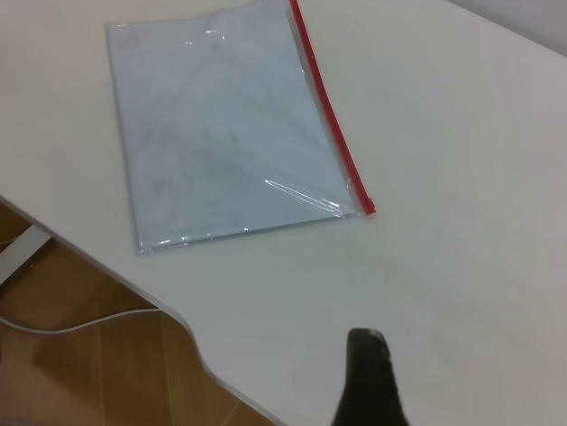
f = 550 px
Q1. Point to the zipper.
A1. x=327, y=114

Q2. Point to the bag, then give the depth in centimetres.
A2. x=219, y=130, 59 centimeters

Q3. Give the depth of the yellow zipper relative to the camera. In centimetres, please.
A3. No yellow zipper in view, so I can't say.

